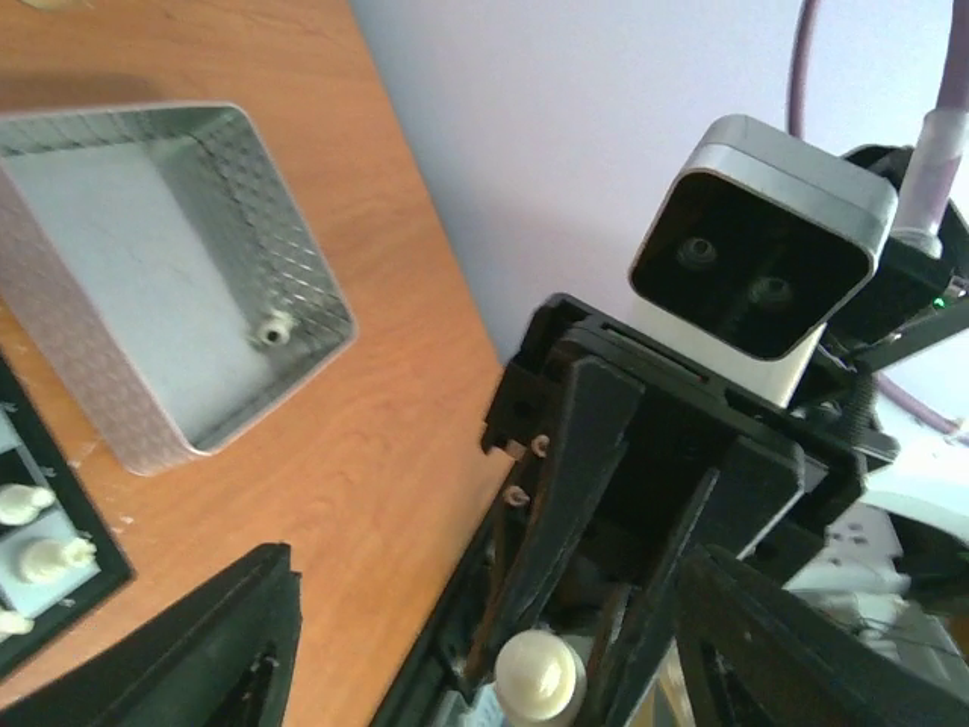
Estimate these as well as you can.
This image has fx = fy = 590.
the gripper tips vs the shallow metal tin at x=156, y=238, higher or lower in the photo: lower
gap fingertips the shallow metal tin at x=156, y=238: 0.341m
